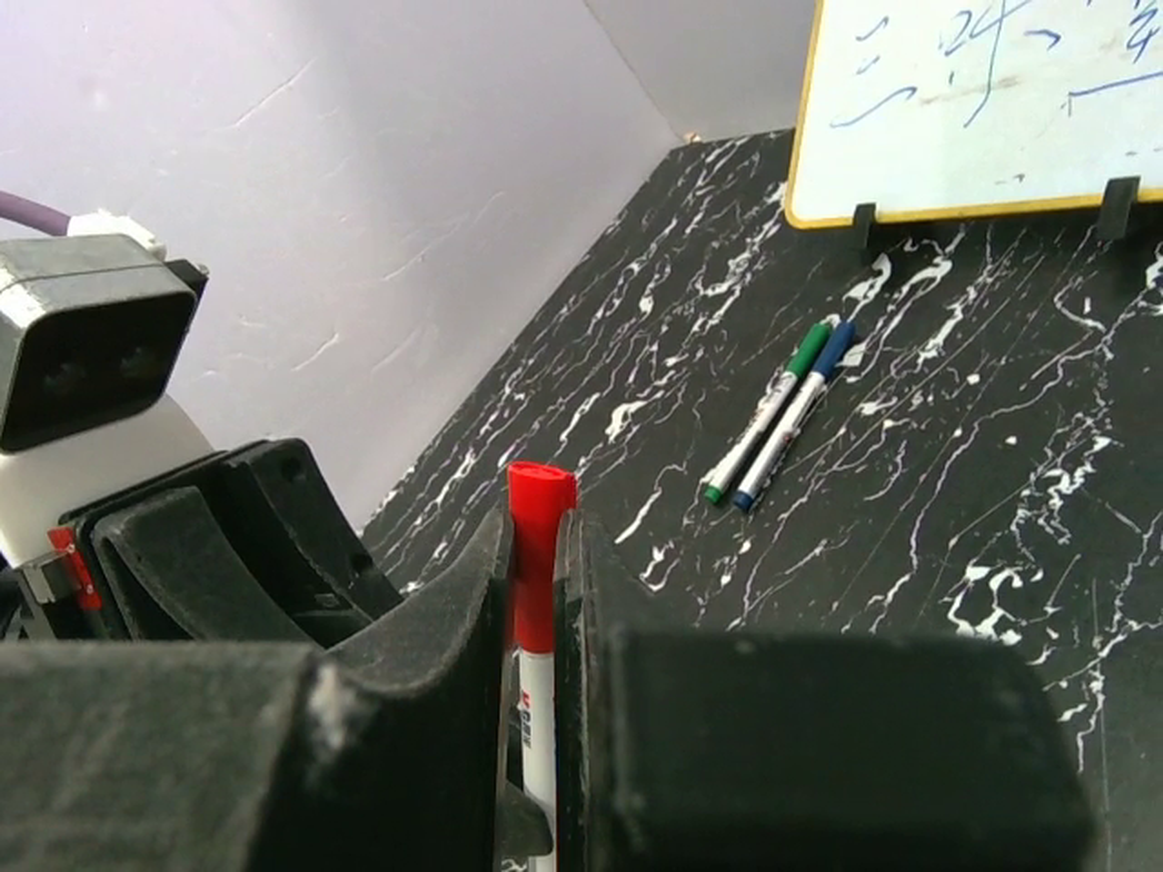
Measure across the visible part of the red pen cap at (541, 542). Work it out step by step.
Real size ≈ 4.0 cm
Edge pixels: (541, 465), (541, 653)
Size in the image = 653 - 465 = 188 px
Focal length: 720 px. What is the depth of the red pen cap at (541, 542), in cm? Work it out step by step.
Distance from the camera = focal length × real size / size in the image = 720 × 4.0 / 188 = 15.3 cm
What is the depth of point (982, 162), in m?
0.419
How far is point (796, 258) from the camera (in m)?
0.551
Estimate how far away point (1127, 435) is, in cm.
31.4
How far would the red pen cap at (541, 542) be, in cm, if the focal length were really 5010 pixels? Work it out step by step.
Distance from the camera = focal length × real size / size in the image = 5010 × 4.0 / 188 = 106.6 cm
